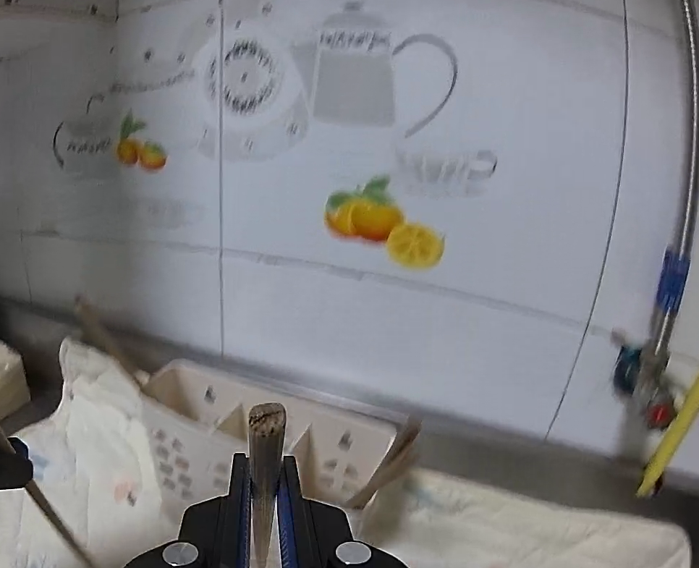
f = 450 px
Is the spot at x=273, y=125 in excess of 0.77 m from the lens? no
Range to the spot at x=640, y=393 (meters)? about 0.281 m
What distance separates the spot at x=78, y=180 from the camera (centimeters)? about 42.8 cm
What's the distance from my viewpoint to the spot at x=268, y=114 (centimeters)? about 35.3 cm
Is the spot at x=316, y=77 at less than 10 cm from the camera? no
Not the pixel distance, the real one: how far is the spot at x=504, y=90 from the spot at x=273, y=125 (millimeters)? about 189 mm
